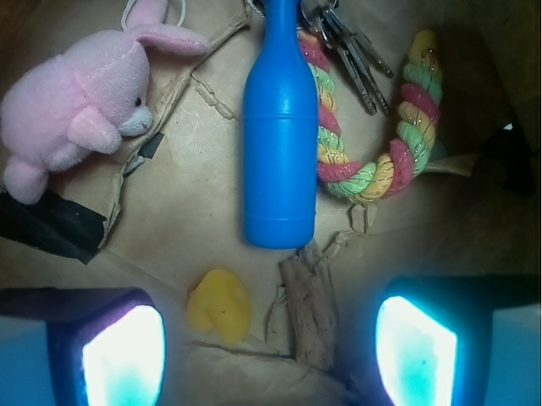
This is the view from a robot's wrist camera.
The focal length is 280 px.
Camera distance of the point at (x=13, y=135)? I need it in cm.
Roughly 9.1 centimetres from the viewpoint.
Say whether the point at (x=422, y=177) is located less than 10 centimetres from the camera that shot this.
nope
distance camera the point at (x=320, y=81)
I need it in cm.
The depth is 12.7 centimetres.
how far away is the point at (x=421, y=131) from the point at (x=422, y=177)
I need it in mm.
That's roughly 38 millimetres.
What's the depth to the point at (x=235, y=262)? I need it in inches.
That's 5.7 inches.
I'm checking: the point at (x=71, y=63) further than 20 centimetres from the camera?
nope
